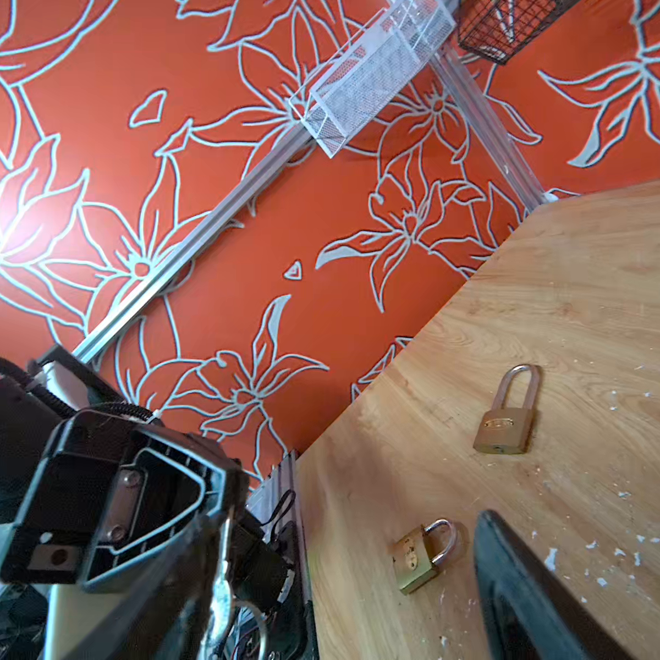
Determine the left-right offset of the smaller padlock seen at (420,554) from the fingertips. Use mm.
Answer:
Maybe 74 mm right.
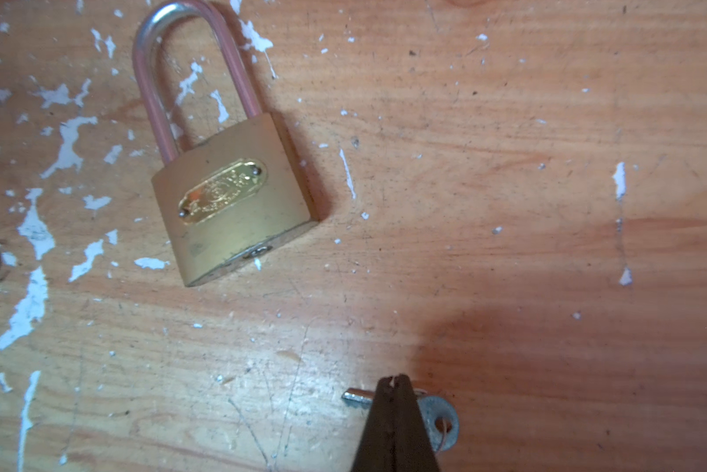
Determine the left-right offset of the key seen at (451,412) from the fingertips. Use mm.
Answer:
Maybe 22 mm right.
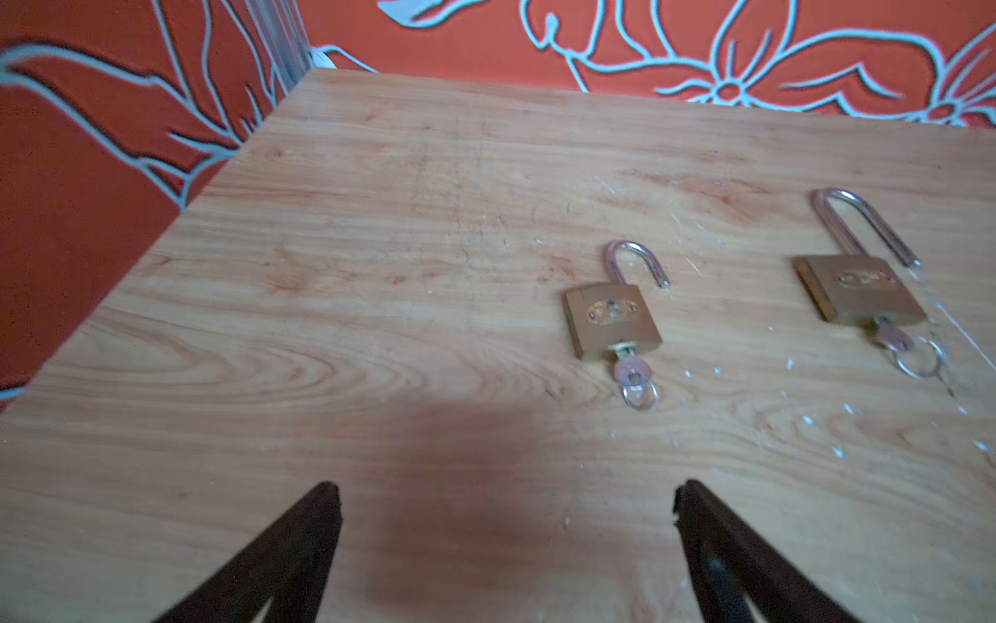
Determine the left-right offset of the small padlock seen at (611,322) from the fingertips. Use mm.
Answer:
Maybe 64 mm right.
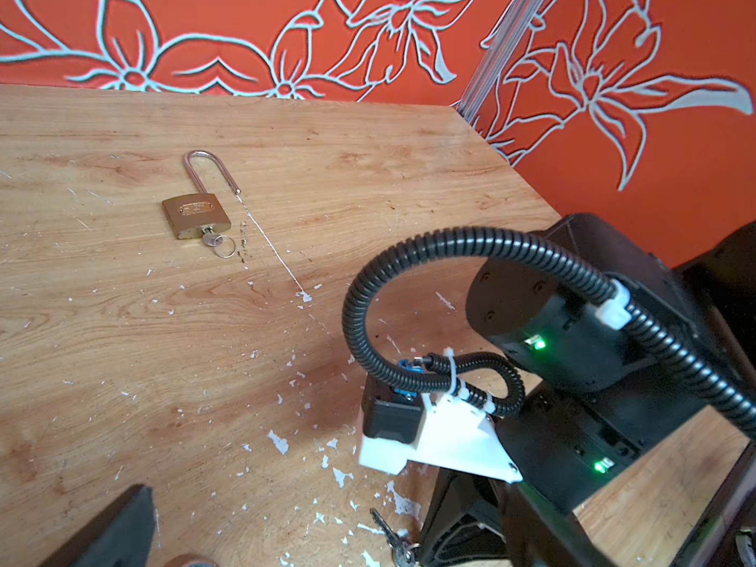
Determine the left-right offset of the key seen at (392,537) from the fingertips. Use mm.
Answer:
Maybe 52 mm right.
